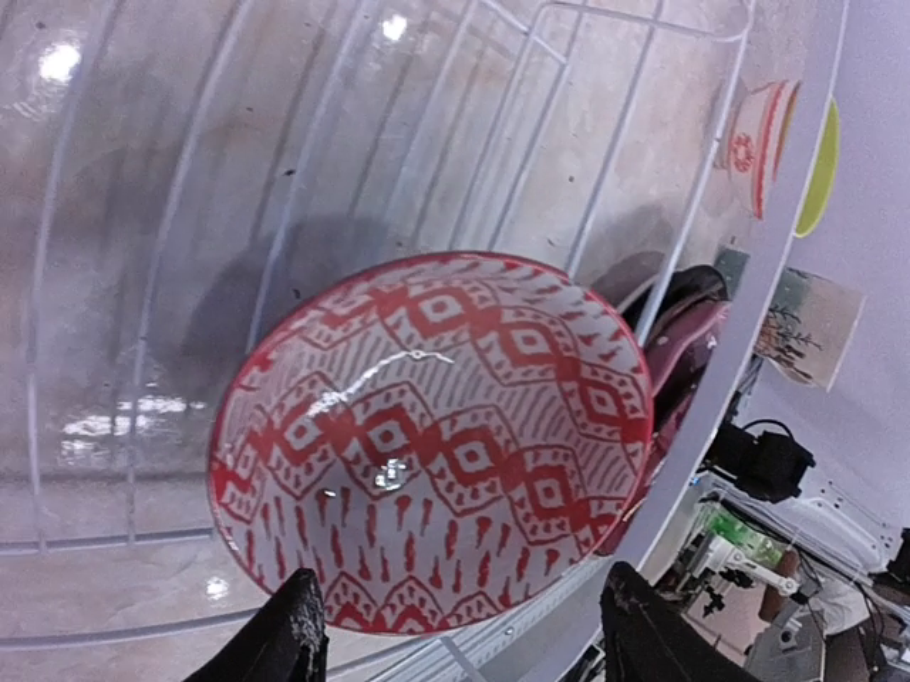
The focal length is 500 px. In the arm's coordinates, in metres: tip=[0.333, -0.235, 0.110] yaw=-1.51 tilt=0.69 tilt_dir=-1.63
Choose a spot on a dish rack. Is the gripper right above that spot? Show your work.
Dish rack: at (532, 43)
Where the gripper would land: (307, 427)
Offset right in the picture ≈ 0.126 m
Offset up in the picture ≈ 0.106 m
Picture right, in the arm's axes = (cos(yaw), sin(yaw)) = (cos(-1.51), sin(-1.51)) = (0.061, -0.998)
Picture up, in the arm's axes = (-sin(yaw), cos(yaw)) = (0.998, 0.061)
Move = offset right * picture right + offset up * picture up = 0.126 * (0.061, -0.998) + 0.106 * (0.998, 0.061) = (0.113, -0.119) m
New position = tip + move = (0.333, -0.235) + (0.113, -0.119) = (0.446, -0.354) m
Length of the move = sqrt(0.113^2 + (-0.119)^2) = 0.164 m
Lined up (within 0.02 m)? 0.164 >= 0.02, so no
